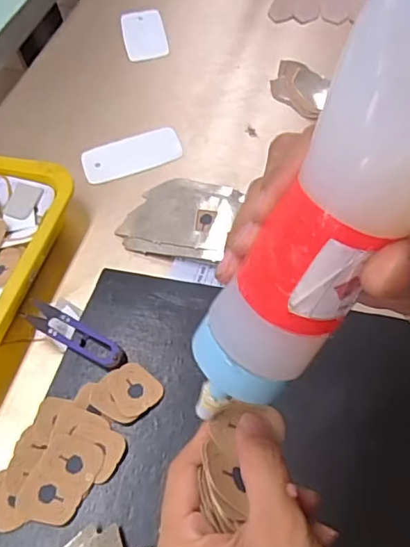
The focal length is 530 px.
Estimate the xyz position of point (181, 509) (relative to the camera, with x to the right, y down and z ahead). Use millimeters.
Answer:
(-9, 93, 215)

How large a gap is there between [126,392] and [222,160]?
0.267 metres

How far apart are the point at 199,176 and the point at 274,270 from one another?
0.363 m

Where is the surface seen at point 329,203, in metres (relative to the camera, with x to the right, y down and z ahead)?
(0.040, -0.022, 0.167)

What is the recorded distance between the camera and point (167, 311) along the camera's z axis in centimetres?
43.2

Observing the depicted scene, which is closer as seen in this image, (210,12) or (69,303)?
(69,303)

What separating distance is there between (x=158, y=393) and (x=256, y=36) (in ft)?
1.540

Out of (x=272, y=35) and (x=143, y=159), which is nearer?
(x=143, y=159)

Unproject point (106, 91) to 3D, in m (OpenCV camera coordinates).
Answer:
(-0.112, -0.209, 0.607)

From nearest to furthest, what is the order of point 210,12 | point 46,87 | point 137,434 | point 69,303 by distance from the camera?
point 137,434 → point 69,303 → point 46,87 → point 210,12

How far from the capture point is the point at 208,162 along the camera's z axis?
0.546 metres

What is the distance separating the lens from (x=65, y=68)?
0.631m

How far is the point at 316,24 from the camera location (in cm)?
65.4

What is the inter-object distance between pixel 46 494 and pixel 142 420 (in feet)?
0.252

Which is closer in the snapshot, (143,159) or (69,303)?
(69,303)

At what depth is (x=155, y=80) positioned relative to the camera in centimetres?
62.0

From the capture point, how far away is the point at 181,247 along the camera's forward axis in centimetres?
47.5

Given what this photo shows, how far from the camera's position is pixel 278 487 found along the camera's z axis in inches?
8.62

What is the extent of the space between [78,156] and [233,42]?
24.4 centimetres

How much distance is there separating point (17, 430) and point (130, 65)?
0.440 m

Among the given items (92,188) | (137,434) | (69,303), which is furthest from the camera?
(92,188)

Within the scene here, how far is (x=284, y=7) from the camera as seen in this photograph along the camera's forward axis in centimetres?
67.2

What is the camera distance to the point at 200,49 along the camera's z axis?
25.52 inches
